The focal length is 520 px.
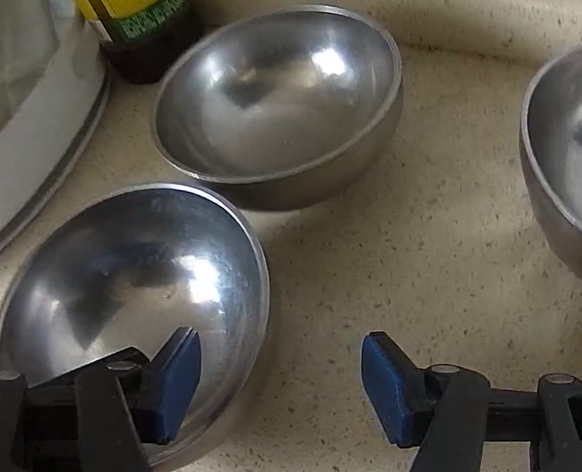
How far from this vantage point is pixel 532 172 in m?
0.161

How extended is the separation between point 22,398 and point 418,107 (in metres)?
0.243

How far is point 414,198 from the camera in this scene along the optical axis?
0.787 feet

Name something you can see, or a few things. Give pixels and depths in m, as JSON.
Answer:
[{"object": "white round rack", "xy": [42, 153], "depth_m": 0.284}]

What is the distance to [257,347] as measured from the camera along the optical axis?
162mm

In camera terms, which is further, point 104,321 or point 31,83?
point 31,83

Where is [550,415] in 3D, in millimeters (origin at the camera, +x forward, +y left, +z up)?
(75, -42, -29)

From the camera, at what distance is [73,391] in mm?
89

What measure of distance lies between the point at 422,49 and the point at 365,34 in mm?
75

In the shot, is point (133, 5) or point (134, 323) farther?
point (133, 5)

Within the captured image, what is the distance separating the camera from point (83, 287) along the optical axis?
0.679ft

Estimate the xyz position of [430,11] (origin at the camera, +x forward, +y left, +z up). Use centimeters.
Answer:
(27.2, -7.9, 12.6)

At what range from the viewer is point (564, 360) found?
18.1cm

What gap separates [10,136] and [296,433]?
0.705 feet

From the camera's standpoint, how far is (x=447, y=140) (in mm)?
253

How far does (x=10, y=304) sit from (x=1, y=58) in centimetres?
19.7

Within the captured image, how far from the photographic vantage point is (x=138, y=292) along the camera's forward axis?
21.1 centimetres

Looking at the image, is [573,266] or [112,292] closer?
[573,266]
